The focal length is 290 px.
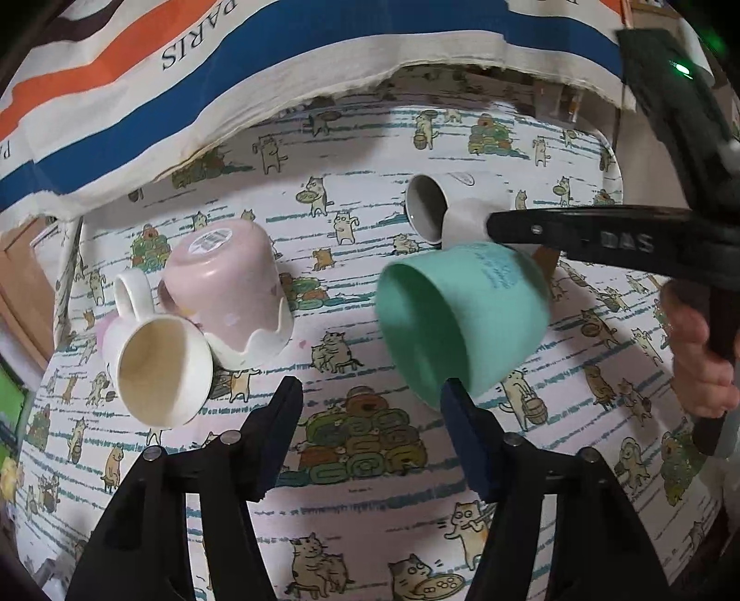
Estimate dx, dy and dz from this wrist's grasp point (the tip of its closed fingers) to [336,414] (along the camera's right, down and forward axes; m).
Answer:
(-0.020, 0.033, 0.042)

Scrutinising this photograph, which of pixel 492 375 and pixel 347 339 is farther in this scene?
pixel 347 339

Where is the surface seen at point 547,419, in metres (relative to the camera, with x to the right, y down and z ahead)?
(0.120, 0.074, 0.153)

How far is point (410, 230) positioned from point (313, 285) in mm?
143

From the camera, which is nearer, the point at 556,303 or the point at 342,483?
the point at 342,483

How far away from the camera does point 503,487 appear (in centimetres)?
6.0

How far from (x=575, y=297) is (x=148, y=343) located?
38.5 centimetres

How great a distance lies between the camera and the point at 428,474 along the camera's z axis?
0.140m

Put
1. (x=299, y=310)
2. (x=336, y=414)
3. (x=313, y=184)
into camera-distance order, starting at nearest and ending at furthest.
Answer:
(x=336, y=414) < (x=299, y=310) < (x=313, y=184)

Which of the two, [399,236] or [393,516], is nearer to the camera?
[393,516]

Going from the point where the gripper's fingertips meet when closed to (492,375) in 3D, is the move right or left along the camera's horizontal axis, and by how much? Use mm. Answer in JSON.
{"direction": "right", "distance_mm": 63}

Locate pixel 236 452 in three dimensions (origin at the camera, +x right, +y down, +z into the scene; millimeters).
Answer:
(-39, 42, 70)

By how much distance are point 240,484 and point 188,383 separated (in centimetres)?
16.0

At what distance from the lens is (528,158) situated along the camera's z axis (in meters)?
0.335

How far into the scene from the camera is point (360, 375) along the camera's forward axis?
0.194 metres

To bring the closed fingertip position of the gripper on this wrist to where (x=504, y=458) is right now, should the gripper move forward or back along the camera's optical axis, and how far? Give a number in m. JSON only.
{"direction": "back", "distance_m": 0.062}

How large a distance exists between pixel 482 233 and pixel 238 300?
19.9 centimetres

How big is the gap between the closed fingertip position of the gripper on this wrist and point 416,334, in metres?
0.066

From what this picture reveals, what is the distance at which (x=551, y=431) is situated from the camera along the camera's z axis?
5.76 inches

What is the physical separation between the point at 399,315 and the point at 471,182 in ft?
0.637

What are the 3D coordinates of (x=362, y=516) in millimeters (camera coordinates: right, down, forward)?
(-3, 112, 124)

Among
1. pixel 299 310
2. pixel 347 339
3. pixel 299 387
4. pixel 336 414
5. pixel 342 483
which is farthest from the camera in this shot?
pixel 299 310

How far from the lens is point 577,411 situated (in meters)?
0.152

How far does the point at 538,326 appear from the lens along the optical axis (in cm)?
14.0

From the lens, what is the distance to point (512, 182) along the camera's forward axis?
35.4 cm

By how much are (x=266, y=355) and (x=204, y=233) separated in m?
0.103

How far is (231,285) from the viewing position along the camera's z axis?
0.522 feet
